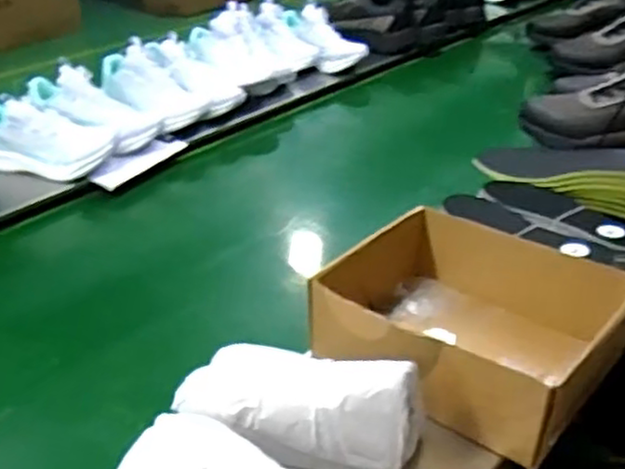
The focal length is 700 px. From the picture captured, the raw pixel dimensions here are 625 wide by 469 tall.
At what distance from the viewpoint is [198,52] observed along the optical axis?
1.38 m

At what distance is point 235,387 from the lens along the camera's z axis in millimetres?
634

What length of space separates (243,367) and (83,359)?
0.808 ft

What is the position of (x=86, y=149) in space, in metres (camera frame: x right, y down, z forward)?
(-0.355, -0.129, 1.101)

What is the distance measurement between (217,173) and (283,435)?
2.343 feet

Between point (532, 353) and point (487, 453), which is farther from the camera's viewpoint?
point (532, 353)

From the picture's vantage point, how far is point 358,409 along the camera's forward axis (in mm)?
581

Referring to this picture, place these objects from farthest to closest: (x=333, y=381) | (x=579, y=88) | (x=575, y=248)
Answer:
(x=579, y=88), (x=575, y=248), (x=333, y=381)

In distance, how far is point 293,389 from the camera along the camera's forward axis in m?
0.61

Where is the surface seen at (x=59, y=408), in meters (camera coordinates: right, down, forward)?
(-0.275, 0.190, 0.729)

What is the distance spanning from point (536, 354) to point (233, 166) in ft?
2.26

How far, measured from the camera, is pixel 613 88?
1.13 m

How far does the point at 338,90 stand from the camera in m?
1.54

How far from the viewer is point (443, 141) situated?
4.902 feet

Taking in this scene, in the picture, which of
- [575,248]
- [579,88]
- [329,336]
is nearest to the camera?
[329,336]

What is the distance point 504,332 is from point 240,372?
0.31 metres

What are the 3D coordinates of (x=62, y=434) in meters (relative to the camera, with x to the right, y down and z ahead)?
(-0.261, 0.209, 0.699)

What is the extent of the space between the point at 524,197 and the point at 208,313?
0.42 meters

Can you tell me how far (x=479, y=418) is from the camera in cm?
63.0

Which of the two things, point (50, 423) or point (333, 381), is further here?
point (50, 423)

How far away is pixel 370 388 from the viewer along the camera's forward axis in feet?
1.91

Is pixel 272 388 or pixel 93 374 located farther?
pixel 93 374

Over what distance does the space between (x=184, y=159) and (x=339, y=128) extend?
38.1 centimetres
